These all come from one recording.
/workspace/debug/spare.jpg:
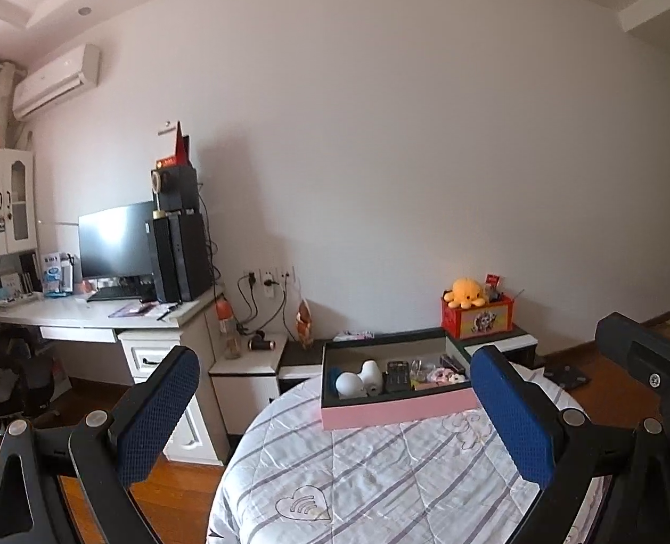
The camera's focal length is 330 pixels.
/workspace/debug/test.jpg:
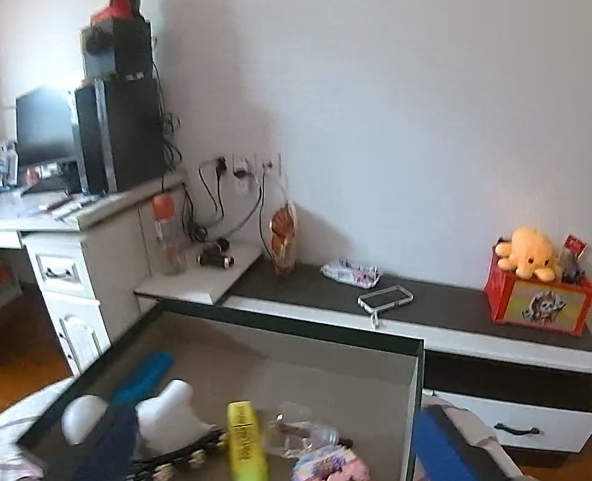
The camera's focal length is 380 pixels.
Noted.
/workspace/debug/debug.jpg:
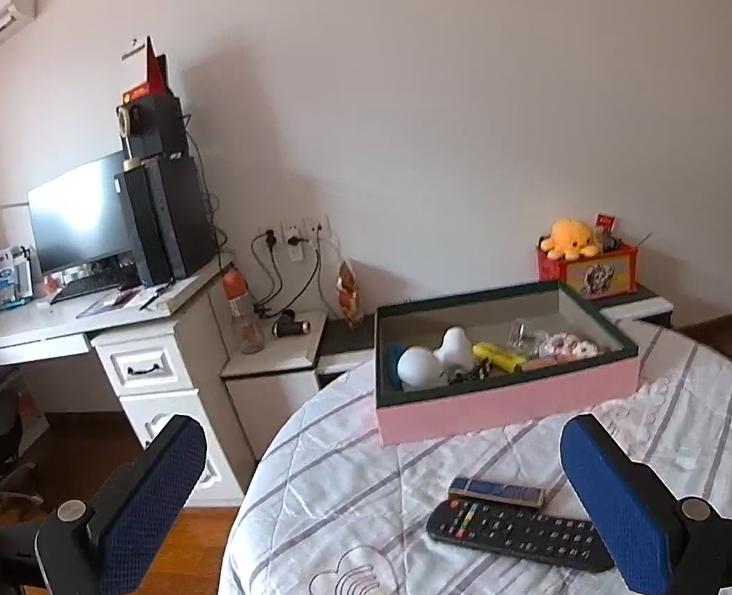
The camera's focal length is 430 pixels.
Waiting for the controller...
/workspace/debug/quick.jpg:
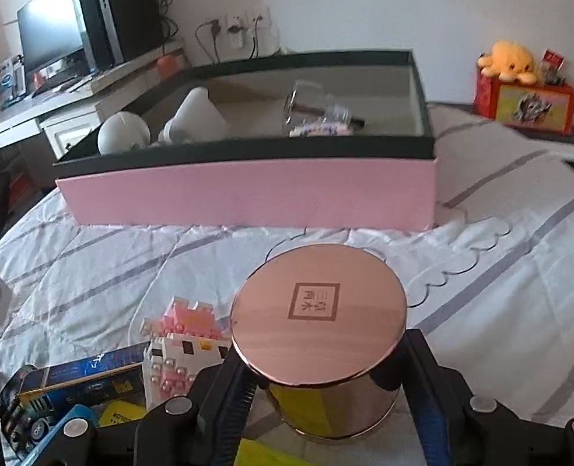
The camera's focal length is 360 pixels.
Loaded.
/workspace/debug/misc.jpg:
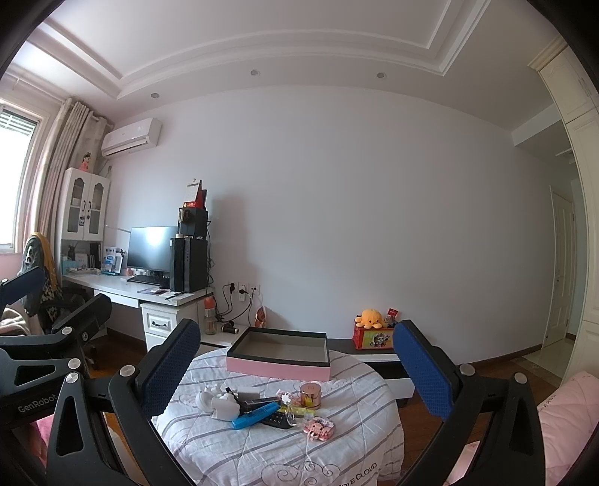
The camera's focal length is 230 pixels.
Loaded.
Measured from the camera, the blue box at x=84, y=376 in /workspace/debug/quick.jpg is 0.4 ft away.
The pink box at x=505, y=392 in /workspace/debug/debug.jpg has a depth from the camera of 1.3 ft.
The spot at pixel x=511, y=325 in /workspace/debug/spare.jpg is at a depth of 4.7 ft.
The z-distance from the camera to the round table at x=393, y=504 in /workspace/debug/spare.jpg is 1.0 ft.
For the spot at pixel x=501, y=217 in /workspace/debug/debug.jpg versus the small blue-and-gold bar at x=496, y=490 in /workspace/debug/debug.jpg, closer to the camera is the small blue-and-gold bar at x=496, y=490 in /workspace/debug/debug.jpg.
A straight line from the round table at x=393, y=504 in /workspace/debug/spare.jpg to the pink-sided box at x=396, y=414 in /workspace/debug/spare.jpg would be 0.6 ft long.
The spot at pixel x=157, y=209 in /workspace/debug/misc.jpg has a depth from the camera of 5.8 ft.
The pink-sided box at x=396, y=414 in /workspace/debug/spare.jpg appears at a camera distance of 1.6 ft.
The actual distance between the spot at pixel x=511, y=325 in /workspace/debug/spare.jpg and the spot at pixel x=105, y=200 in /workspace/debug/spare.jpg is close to 7.4 ft.
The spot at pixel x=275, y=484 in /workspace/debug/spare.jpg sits 1.2 ft from the camera.
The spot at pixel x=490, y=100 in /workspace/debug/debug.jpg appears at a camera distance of 4.3 ft.
